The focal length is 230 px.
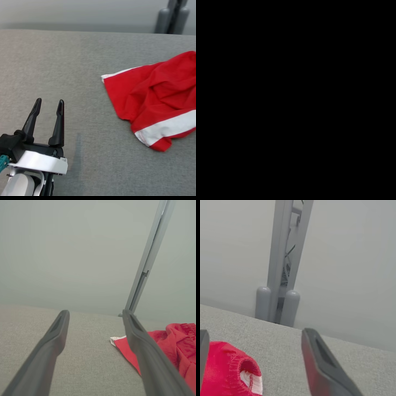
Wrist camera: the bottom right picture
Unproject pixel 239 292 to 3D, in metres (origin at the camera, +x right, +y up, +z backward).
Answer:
(-0.160, 0.013, -0.623)

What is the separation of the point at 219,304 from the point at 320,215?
37.0 cm

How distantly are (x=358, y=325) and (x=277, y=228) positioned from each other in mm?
328

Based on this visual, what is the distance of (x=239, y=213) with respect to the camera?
494 millimetres

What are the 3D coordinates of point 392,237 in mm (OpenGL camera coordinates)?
(183, 120, -499)

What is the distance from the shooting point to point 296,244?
21.10 inches

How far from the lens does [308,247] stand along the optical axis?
538 mm

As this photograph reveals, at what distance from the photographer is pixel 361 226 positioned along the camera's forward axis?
0.50m

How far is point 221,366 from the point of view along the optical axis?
223mm

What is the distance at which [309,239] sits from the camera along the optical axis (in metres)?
0.53

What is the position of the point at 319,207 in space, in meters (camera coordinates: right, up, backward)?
(0.043, 0.184, -0.483)

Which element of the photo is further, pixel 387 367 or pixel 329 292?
pixel 329 292

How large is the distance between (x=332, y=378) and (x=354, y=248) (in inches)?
18.58

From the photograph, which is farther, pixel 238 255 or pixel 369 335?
pixel 369 335

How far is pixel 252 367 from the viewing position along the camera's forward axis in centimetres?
22.8

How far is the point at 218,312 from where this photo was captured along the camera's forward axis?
1.163 ft

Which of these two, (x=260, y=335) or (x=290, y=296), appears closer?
(x=260, y=335)

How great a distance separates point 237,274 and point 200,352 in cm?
52.0

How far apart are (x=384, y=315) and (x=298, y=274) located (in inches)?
9.03

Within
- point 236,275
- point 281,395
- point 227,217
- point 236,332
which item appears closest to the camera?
point 281,395

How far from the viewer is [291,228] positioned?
0.52 metres

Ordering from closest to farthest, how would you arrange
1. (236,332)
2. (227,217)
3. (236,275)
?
(236,332)
(227,217)
(236,275)

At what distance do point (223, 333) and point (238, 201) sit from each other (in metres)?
0.31
